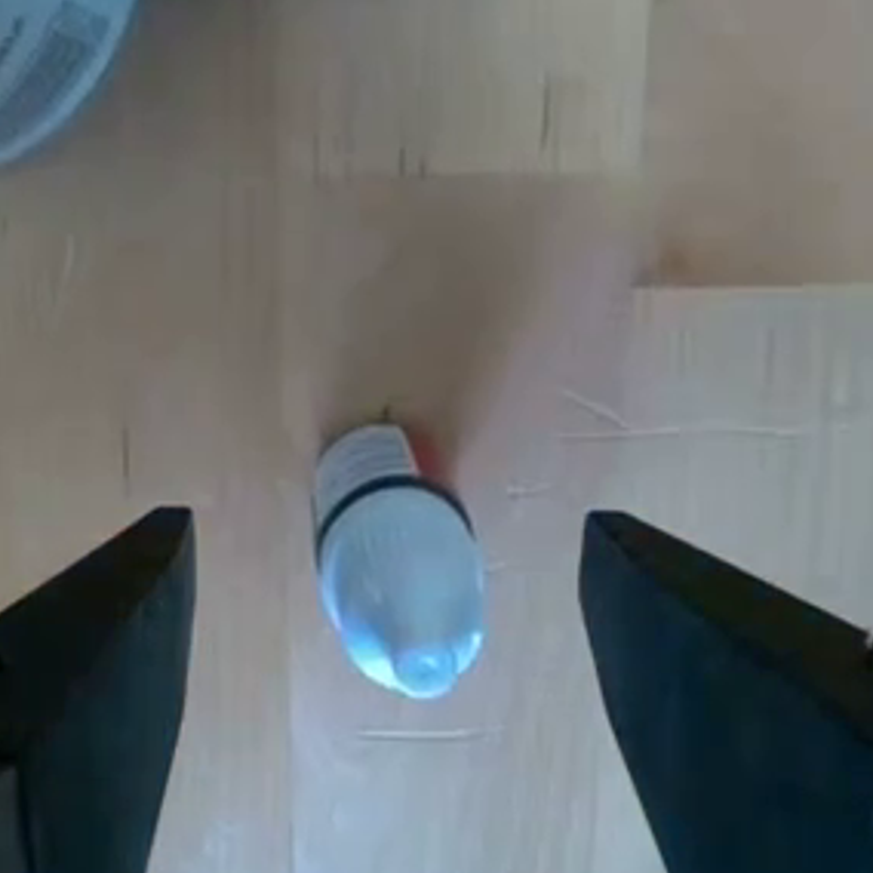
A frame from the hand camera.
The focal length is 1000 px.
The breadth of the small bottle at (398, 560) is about 18mm.
